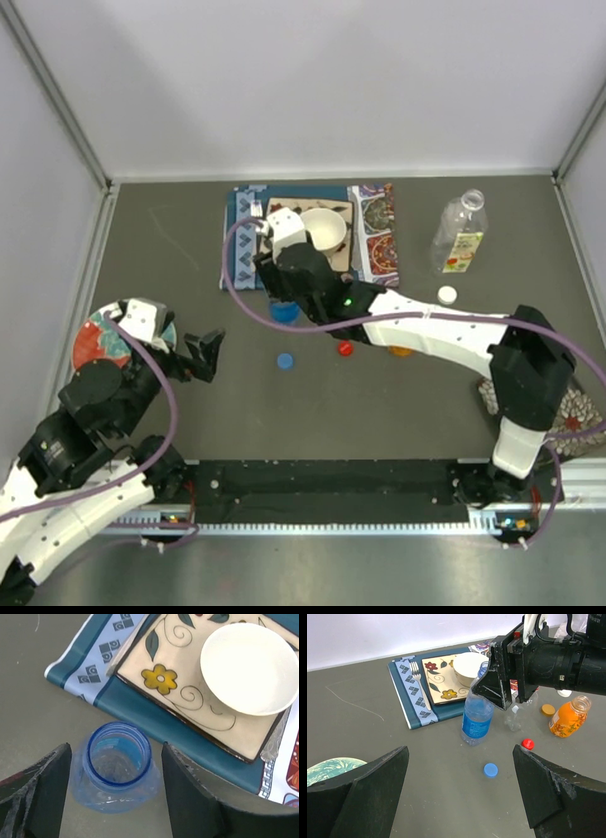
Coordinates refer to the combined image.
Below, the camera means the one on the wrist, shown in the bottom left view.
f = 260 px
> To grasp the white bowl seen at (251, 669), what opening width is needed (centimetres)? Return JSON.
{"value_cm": 11.5}
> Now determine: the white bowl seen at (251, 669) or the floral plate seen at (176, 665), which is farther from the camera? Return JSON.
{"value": "floral plate"}
